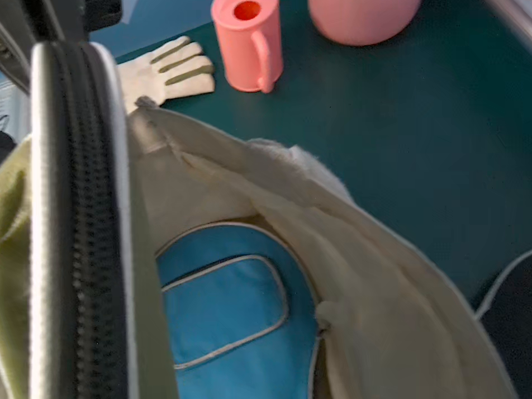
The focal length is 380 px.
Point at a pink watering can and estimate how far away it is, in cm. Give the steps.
Location: (246, 1)
Opposite edges: (215, 24), (279, 18)
Size in pixels = √((279 − 215)² + (24 − 18)²) = 64 px
True size ≈ 9.1 cm
Depth = focal length × true size ÷ size in pixels = 380 × 9.1 ÷ 64 = 54.0 cm
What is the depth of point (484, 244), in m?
0.443
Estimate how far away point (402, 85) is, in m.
0.563
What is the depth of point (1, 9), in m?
0.143
